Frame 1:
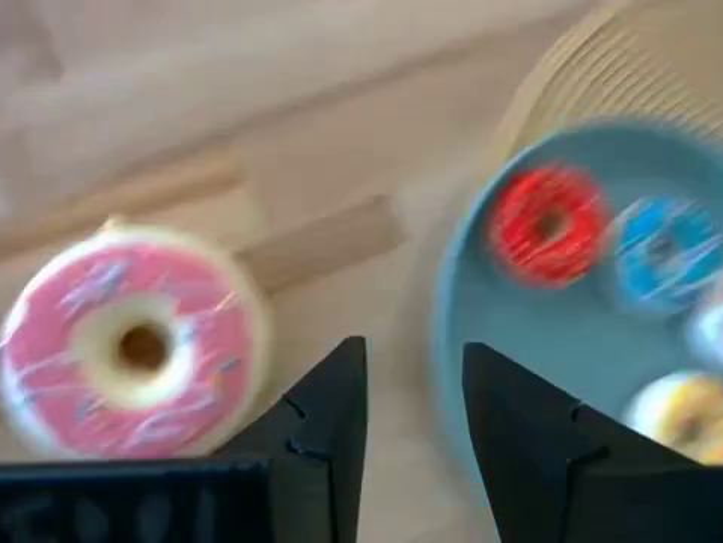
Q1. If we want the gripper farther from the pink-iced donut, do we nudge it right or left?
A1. right

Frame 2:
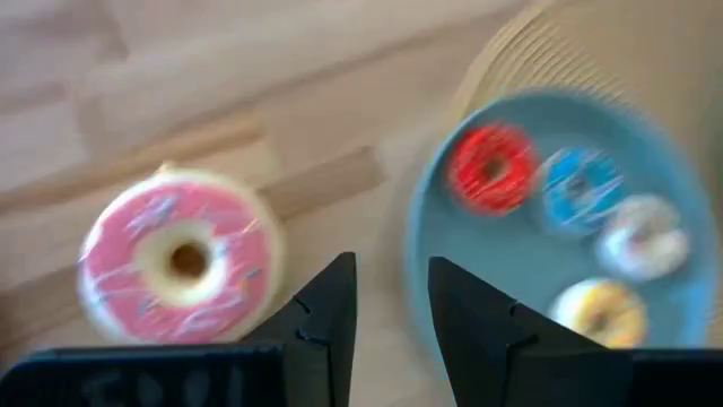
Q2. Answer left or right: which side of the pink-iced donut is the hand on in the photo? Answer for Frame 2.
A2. right

